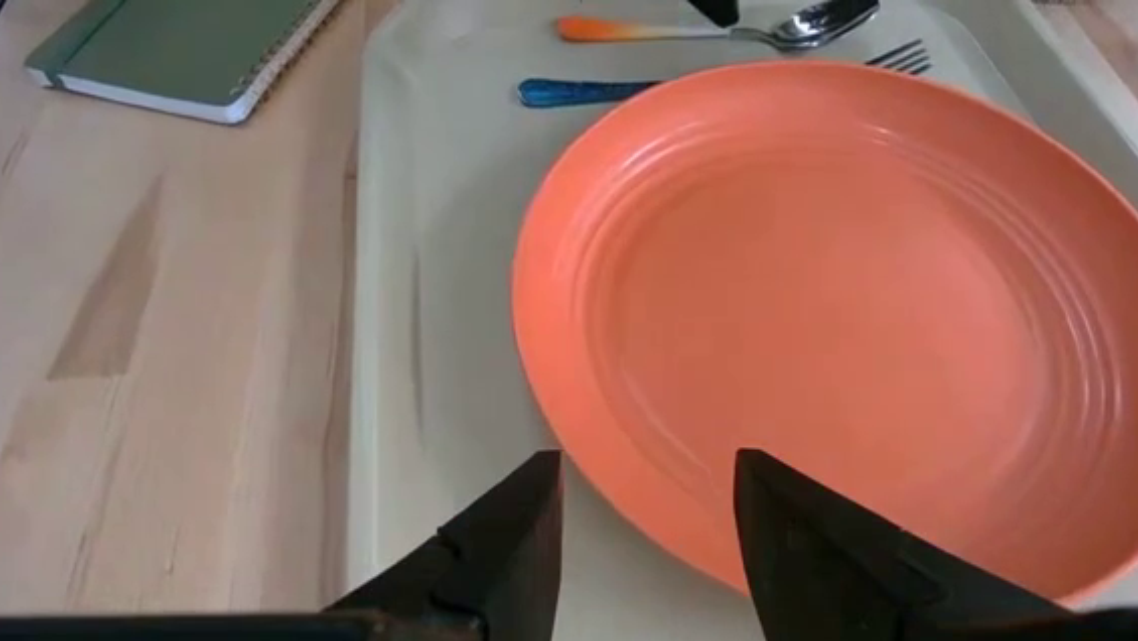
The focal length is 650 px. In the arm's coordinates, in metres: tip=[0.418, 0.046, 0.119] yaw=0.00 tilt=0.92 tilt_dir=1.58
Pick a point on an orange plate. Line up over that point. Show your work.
Orange plate: at (844, 283)
Where the gripper would land: (632, 618)
Gap right in the picture ≈ 0.091 m
Gap up in the picture ≈ 0.128 m
Picture right, in the arm's axes = (cos(yaw), sin(yaw)) = (cos(0.00), sin(0.00)) = (1.000, 0.000)
Picture up, in the arm's axes = (-sin(yaw), cos(yaw)) = (0.000, 1.000)
Move = gap right × picture right + gap up × picture up = 0.091 × (1.000, 0.000) + 0.128 × (0.000, 1.000) = (0.091, 0.128) m
Target = tip + move = (0.418, 0.046) + (0.091, 0.128) = (0.509, 0.174) m
Length of the move = √(0.091² + 0.128²) = 0.157 m
Already lined up (within 0.02 m)? 0.157 ≥ 0.02, so no
